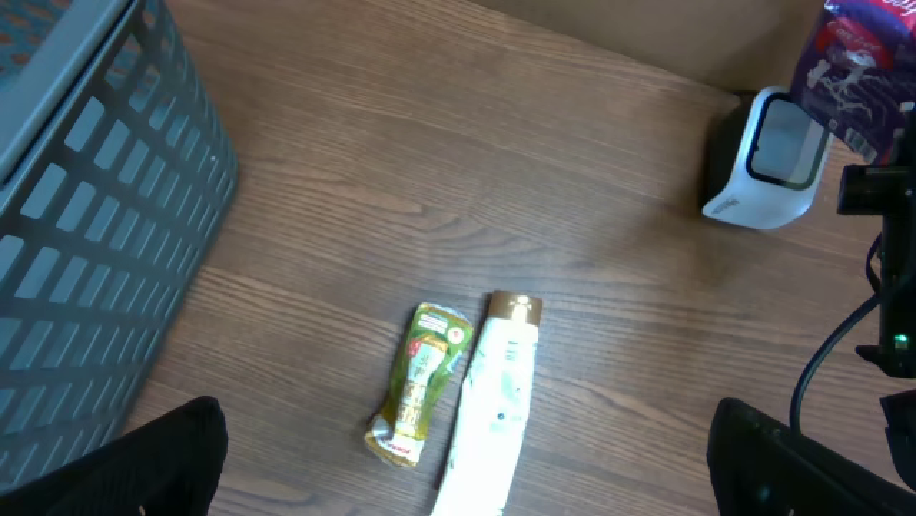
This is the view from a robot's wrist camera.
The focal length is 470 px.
Would the gripper still be short of the white tube at (x=494, y=406) after advancing 400mm in the direction it points?

no

The grey slatted basket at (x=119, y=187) — how far ahead of the fingertips along the approach axis (mm)? Digits only.

179

Is the green packet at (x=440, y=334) inside 200mm of the manipulator's finger tips?

no

